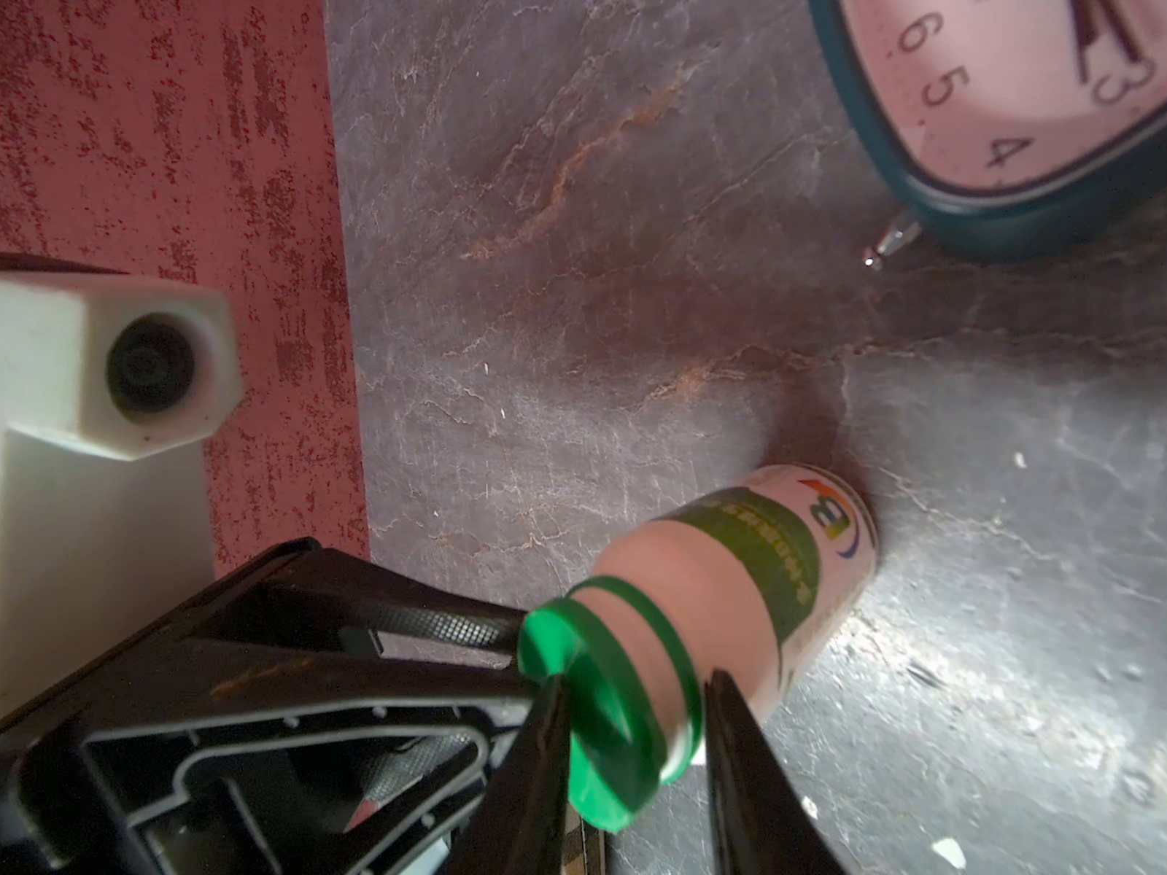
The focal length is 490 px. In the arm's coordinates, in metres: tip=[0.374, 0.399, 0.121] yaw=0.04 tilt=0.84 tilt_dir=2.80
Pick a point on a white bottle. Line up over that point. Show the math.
White bottle: pixel (730, 588)
Spot straight below the gripper: (627, 706)
Offset right in the image ≈ 0.004 m
Offset up in the image ≈ 0.014 m
Image right, in the arm's axes = (cos(yaw), sin(yaw)) = (cos(0.04), sin(0.04)) = (0.999, 0.040)
Image up, in the arm's axes = (-sin(yaw), cos(yaw)) = (-0.040, 0.999)
Move = offset right · image right + offset up · image up = 0.004 · (0.999, 0.040) + 0.014 · (-0.040, 0.999) = (0.003, 0.014) m
New position = tip + move = (0.374, 0.399) + (0.003, 0.014) = (0.377, 0.413) m
Length of the move = √(0.003² + 0.014²) = 0.014 m
Lined up already (within 0.02 m)? 0.014 < 0.02, so yes
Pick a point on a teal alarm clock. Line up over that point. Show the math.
Teal alarm clock: pixel (1027, 111)
Spot straight below the gripper: (627, 706)
Offset right in the image ≈ 0.042 m
Offset up in the image ≈ 0.101 m
Image right, in the arm's axes = (cos(yaw), sin(yaw)) = (cos(0.04), sin(0.04)) = (0.999, 0.040)
Image up, in the arm's axes = (-sin(yaw), cos(yaw)) = (-0.040, 0.999)
Move = offset right · image right + offset up · image up = 0.042 · (0.999, 0.040) + 0.101 · (-0.040, 0.999) = (0.038, 0.103) m
New position = tip + move = (0.374, 0.399) + (0.038, 0.103) = (0.412, 0.502) m
Length of the move = √(0.038² + 0.103²) = 0.110 m
Lined up already (within 0.02 m)? 0.110 ≥ 0.02, so no
